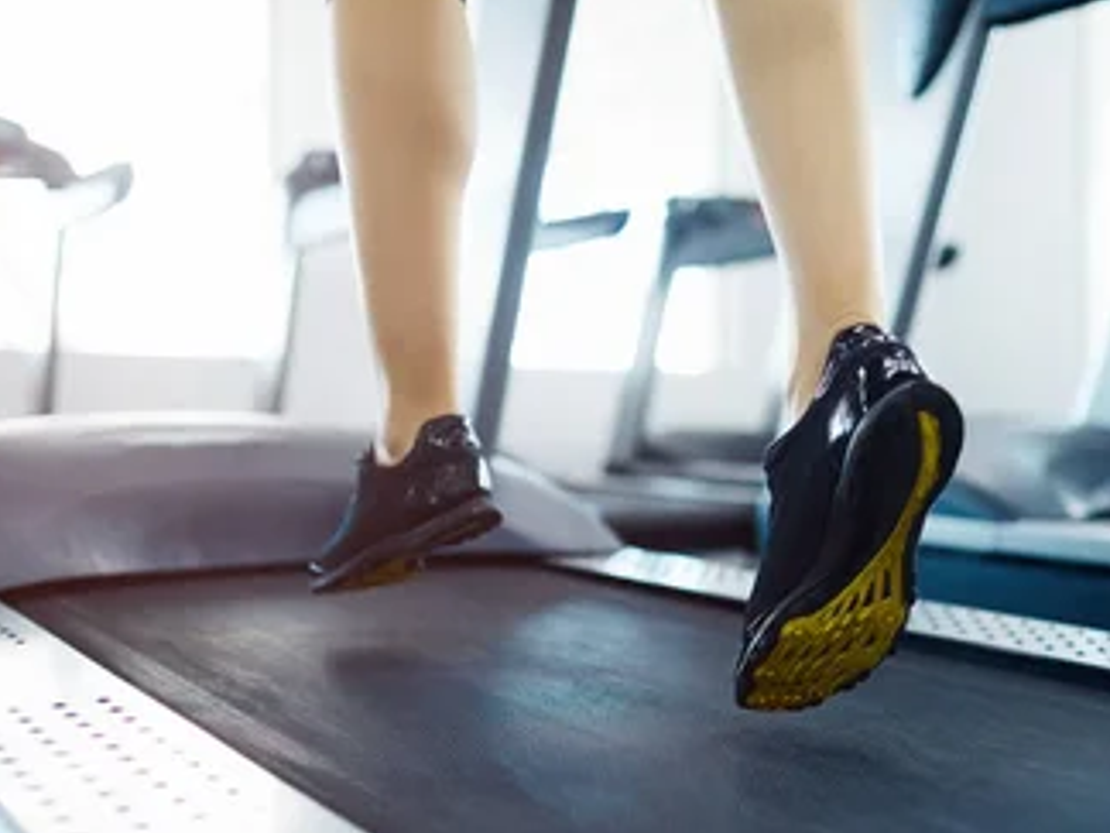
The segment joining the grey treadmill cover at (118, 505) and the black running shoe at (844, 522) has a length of 3 ft.
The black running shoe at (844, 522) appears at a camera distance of 3 ft.
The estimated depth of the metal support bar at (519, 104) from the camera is 7 ft.
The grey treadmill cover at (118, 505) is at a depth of 6 ft.
